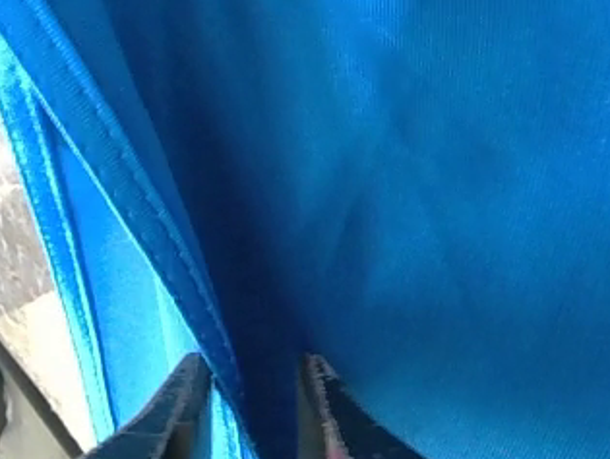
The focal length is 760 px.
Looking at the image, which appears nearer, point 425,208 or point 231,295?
point 425,208

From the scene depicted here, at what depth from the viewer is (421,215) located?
0.120 m

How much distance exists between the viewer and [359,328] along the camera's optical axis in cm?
14.0

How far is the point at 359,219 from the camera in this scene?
0.129m

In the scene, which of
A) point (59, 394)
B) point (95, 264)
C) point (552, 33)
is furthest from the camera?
point (59, 394)

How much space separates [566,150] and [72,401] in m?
0.259

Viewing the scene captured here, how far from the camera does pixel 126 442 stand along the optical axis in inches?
3.85

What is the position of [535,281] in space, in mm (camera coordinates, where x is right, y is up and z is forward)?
(33, -8, 110)

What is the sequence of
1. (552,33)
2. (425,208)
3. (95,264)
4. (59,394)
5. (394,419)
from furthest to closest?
(59,394), (95,264), (394,419), (425,208), (552,33)

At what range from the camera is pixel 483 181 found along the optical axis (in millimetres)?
109

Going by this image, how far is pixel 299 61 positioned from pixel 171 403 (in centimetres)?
5.8

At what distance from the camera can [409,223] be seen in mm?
122

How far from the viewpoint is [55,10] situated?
116 mm

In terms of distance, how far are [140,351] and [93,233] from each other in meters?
0.039

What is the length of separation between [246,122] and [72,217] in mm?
74

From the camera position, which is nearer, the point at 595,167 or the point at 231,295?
the point at 595,167

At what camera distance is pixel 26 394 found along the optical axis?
1.171 ft

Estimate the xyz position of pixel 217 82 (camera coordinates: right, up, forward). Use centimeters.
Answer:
(-1.6, 2.6, 13.8)

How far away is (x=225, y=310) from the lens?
0.159 m

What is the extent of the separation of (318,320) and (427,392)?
0.081ft

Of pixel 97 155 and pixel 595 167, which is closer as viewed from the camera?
pixel 595 167

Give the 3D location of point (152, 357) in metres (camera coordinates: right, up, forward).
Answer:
(-0.043, -0.036, 0.207)
